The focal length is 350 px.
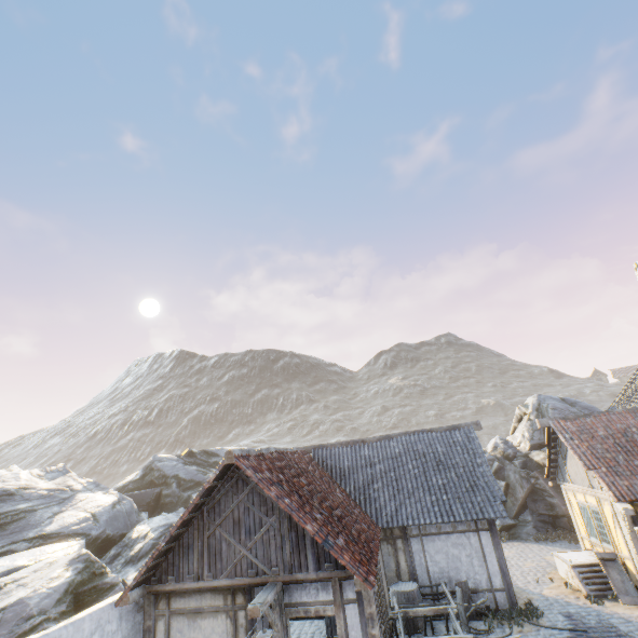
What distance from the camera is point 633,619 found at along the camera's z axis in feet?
33.3

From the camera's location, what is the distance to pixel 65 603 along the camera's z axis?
32.6ft

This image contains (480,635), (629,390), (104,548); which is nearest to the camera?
(480,635)

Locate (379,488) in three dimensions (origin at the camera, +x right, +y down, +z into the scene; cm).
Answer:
(234, 670, 1334)

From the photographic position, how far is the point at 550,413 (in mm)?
21307

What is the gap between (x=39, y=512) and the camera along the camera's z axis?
17555 millimetres

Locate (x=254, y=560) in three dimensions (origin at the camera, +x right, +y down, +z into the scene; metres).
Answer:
(-1.59, 5.95, 8.20)

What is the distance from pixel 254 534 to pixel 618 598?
40.9 feet

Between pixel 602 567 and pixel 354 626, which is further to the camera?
pixel 602 567

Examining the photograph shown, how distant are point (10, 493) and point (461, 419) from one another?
7114 centimetres

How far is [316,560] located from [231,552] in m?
2.17

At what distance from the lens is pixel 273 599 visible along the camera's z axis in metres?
7.67

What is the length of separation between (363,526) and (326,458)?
15.1ft

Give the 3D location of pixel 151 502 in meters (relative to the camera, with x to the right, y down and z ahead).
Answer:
(-12.09, 13.40, 24.24)

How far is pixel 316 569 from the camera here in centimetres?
791

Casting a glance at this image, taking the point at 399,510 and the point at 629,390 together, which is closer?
the point at 399,510

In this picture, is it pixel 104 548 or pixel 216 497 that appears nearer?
pixel 216 497

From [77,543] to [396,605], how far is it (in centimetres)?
1407

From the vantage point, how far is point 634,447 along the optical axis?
1326 centimetres

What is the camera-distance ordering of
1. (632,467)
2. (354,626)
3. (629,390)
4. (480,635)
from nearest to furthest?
1. (354,626)
2. (480,635)
3. (632,467)
4. (629,390)

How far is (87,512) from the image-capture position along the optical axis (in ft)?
59.3

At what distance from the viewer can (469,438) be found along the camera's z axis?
46.9 ft

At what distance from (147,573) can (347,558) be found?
16.6 ft
